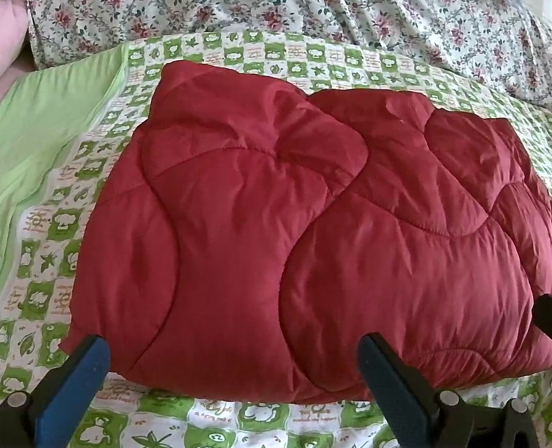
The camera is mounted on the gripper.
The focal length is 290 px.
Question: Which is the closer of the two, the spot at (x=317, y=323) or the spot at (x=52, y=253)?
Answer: The spot at (x=317, y=323)

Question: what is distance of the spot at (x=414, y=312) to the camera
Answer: Roughly 150 mm

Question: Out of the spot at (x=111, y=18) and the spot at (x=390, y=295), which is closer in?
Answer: The spot at (x=390, y=295)

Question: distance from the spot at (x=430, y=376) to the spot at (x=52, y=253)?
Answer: Roughly 354 mm

